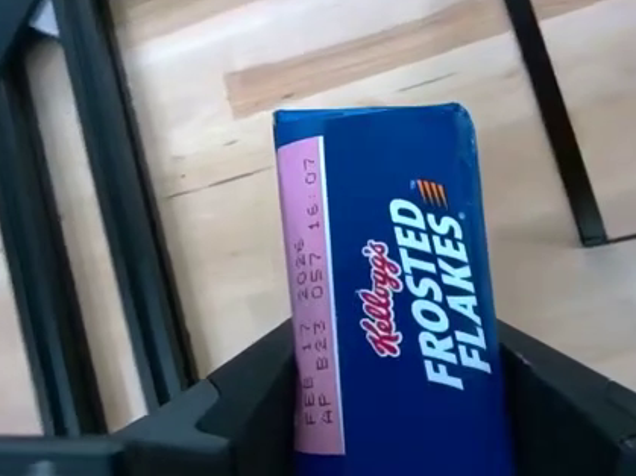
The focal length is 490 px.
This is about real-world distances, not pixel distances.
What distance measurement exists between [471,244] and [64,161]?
0.249m

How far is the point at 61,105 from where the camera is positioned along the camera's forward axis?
0.273 metres

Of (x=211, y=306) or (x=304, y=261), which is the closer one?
(x=304, y=261)

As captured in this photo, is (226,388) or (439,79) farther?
(439,79)

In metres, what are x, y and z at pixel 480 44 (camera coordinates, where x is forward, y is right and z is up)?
(0.229, 0.077, 0.091)

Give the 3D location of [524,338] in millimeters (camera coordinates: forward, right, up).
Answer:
(89, 39, -19)

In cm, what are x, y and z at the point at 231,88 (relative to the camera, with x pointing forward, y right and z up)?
(25.3, -4.3, 7.5)

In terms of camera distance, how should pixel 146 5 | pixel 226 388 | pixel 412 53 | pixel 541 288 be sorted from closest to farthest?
pixel 226 388
pixel 541 288
pixel 412 53
pixel 146 5

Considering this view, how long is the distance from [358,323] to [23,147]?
0.249 m

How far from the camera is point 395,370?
80 mm

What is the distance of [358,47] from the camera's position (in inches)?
9.50

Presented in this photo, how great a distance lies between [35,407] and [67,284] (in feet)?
0.221

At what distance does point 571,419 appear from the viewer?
64 millimetres

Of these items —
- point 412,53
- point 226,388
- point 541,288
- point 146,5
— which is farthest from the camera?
point 146,5

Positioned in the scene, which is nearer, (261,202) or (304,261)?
(304,261)

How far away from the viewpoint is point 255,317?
242 mm

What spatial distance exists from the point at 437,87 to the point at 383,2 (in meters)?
0.051

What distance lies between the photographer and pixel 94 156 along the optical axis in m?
0.250

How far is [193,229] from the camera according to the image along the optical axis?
0.825ft

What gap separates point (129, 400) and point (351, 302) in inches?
8.04

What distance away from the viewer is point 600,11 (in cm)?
21.9

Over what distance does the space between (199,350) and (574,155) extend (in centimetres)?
20.1

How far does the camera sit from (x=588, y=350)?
0.209 metres
